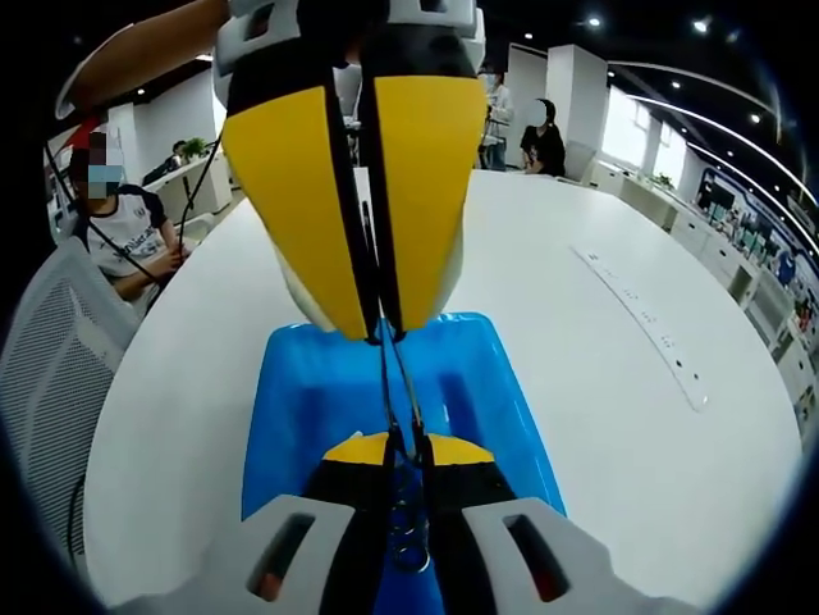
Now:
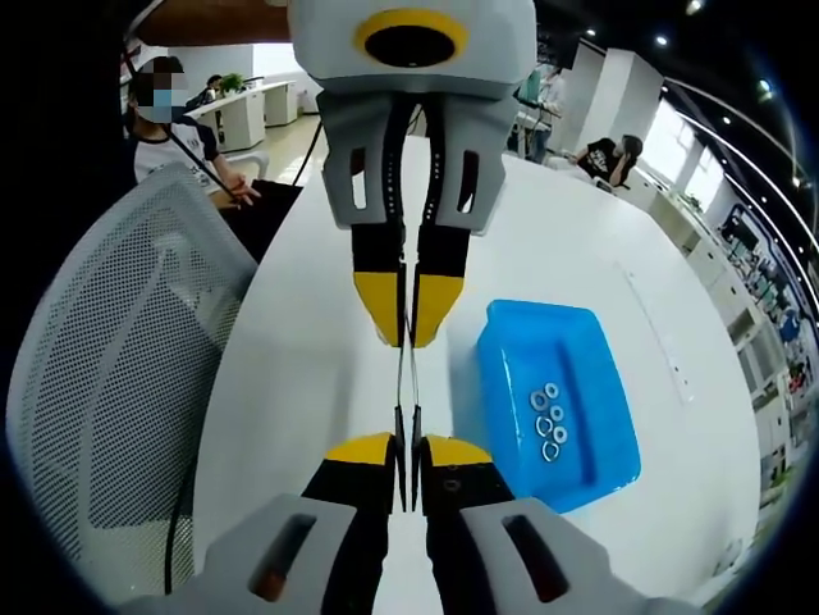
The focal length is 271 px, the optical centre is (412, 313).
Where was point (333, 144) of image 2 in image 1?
moved
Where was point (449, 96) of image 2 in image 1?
moved
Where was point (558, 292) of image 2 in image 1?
[466, 299]
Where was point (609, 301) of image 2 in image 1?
[557, 294]
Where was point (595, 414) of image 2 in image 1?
hidden
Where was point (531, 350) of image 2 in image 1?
[396, 391]
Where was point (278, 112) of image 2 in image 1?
hidden
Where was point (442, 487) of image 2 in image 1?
on the gripper
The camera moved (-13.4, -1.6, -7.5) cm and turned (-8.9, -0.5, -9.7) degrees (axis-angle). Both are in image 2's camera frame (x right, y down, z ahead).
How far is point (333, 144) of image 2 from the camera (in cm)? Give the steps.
In image 1: it moved, so can't triangulate
Depth by eye ≈ 9.6 cm
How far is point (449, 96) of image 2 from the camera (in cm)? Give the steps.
In image 1: it moved, so can't triangulate
Depth by eye ≈ 8.0 cm
